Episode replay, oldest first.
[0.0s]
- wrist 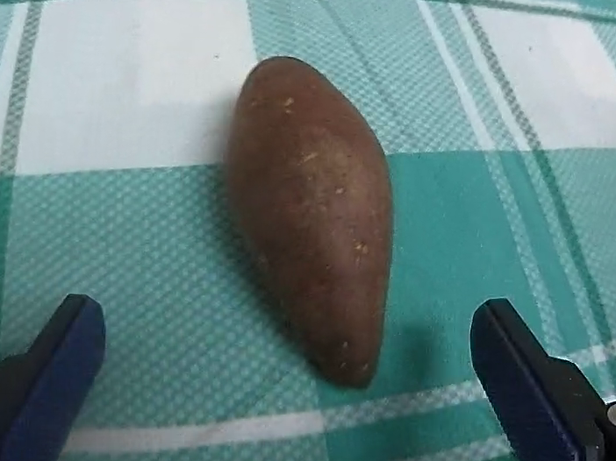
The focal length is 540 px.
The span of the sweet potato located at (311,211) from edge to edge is 3.9cm.
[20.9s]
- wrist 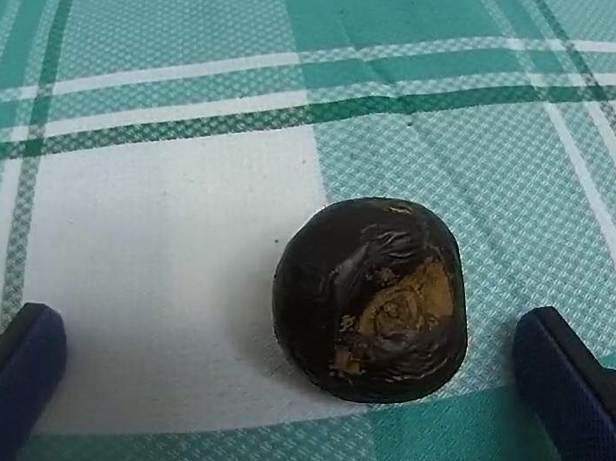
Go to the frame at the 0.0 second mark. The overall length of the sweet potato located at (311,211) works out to 7.8cm.
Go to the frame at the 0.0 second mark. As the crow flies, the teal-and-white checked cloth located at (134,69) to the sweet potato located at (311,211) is 8.6cm.
